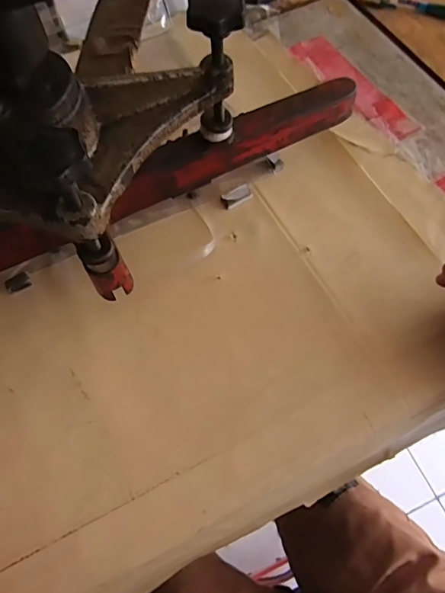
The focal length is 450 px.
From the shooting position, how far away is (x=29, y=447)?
1.028ft

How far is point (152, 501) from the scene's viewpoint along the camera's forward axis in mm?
295

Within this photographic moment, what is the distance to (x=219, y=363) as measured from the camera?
1.090 ft

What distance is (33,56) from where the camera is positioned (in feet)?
0.727

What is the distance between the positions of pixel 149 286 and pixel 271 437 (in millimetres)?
149

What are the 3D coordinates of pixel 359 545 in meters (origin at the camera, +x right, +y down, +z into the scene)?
(0.154, 0.280, 0.510)

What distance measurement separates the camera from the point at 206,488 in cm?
30.0

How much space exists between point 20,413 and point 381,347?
26.6cm

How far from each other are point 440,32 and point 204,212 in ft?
1.184

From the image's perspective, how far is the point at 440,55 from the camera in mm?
497

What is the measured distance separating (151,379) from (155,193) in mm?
144

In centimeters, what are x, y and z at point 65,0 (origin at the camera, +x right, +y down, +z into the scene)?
(-18.1, -34.2, 52.3)

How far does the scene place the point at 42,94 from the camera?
238mm

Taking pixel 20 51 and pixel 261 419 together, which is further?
pixel 261 419

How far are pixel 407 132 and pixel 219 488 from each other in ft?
1.194

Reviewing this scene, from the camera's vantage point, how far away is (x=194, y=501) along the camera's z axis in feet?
0.973

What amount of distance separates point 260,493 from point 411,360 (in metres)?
0.143

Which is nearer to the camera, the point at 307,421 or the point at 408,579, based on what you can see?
the point at 307,421

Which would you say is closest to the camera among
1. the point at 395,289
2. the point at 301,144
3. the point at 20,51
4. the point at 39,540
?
the point at 20,51

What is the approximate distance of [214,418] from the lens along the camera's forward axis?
0.317 metres

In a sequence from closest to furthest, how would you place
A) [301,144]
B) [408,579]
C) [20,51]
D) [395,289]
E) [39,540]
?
[20,51], [39,540], [395,289], [301,144], [408,579]

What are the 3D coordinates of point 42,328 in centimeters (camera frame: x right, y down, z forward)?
(-14.1, 2.5, 35.4)
